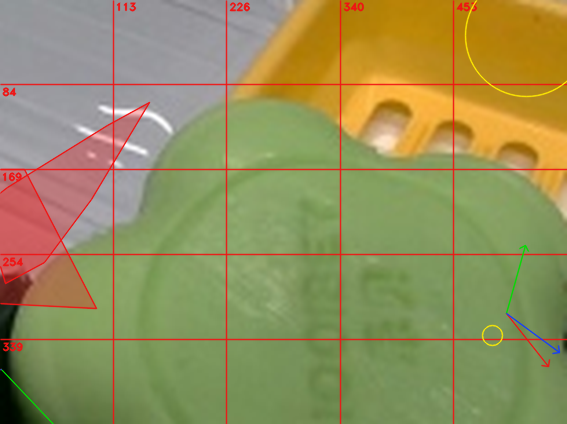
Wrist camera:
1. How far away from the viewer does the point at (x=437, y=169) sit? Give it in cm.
Approximately 8.6 centimetres.
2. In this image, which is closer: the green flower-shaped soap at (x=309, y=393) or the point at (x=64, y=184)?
The green flower-shaped soap at (x=309, y=393).
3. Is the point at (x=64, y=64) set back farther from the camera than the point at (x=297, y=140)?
Yep.
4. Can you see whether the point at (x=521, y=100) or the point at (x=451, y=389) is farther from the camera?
The point at (x=521, y=100).
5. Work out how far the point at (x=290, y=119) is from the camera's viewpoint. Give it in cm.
Approximately 8.9 centimetres.
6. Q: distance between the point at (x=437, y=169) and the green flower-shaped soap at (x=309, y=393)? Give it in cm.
Approximately 3.0 centimetres.
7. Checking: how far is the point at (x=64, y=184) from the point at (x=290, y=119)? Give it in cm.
Approximately 14.4 centimetres.
